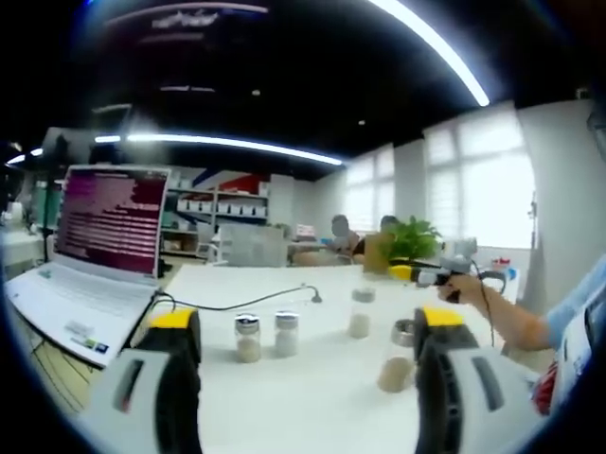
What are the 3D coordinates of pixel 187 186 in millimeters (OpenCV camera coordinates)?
(-3252, -1013, 4524)

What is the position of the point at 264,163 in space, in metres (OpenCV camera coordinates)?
(-1.252, -1.772, 5.416)

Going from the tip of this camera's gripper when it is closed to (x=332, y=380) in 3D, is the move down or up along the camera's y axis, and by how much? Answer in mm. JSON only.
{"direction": "down", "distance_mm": 219}

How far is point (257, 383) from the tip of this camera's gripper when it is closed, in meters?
0.250

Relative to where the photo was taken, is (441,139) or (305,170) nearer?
(441,139)

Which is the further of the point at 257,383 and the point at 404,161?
the point at 404,161

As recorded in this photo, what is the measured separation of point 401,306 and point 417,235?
1.698 feet

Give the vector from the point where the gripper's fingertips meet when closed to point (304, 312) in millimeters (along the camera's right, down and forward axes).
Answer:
(-9, 220, 440)

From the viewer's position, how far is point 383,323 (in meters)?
0.484

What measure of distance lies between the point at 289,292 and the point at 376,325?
0.373m

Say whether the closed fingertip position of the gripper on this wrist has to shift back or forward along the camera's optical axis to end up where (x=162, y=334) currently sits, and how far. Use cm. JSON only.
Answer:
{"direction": "back", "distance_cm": 6.5}

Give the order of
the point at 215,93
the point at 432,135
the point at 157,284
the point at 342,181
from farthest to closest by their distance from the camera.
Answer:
1. the point at 342,181
2. the point at 432,135
3. the point at 215,93
4. the point at 157,284

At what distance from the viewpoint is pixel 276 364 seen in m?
0.298

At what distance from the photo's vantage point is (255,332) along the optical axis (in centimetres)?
30.3

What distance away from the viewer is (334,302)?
2.191 feet

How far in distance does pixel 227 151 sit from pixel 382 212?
3.985m

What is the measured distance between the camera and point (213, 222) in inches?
182.96

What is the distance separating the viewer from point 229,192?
191.51 inches

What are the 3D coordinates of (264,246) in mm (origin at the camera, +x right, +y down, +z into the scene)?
(-375, 189, 1672)

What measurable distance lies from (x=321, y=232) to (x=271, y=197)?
171.8 centimetres

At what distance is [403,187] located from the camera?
2.965 m

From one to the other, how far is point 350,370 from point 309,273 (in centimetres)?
84.1

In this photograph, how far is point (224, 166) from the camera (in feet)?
16.422

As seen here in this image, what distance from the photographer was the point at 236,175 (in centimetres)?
516.4

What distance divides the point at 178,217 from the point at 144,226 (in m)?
5.205

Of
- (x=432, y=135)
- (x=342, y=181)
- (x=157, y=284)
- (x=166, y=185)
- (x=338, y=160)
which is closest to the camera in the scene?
(x=157, y=284)

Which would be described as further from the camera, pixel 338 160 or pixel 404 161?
pixel 338 160
